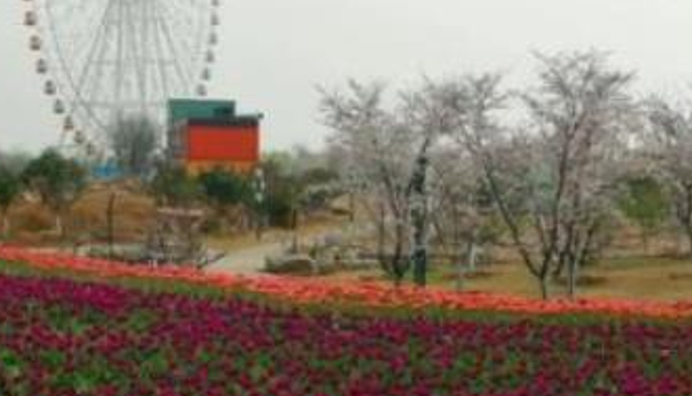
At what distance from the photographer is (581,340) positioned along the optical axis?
43.1 feet

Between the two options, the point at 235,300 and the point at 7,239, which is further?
the point at 7,239

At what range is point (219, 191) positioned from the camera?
209ft

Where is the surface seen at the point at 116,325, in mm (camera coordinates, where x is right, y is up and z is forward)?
(-2521, -1403, 13351)

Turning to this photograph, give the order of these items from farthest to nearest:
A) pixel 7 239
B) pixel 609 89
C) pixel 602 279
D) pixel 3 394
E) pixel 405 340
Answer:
pixel 7 239, pixel 602 279, pixel 609 89, pixel 405 340, pixel 3 394

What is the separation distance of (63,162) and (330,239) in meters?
13.5

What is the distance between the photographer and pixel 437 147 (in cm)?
4134

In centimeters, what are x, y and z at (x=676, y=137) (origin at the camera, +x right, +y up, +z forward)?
(1000, 184, 3686)

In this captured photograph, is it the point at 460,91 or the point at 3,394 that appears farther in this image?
the point at 460,91

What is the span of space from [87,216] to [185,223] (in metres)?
7.94

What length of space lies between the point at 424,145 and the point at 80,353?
74.7ft

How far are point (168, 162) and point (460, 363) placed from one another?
63642 millimetres

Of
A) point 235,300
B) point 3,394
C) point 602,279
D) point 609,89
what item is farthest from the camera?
point 602,279

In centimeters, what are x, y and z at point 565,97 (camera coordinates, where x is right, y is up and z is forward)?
(576, 265, 3195)

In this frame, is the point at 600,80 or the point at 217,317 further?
the point at 600,80

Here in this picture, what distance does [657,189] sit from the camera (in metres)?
53.4

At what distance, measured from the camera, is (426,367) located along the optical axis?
454 inches

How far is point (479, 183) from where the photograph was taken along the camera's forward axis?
42.7 metres

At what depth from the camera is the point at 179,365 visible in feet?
37.5

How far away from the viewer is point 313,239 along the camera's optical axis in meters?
57.6

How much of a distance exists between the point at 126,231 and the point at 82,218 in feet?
9.46

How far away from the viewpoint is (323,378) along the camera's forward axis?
11004 millimetres

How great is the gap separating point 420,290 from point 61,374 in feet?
28.8
